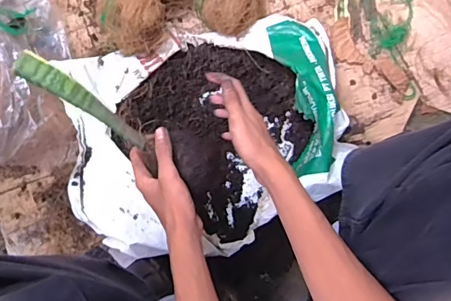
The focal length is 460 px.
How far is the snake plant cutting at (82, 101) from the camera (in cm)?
54.7
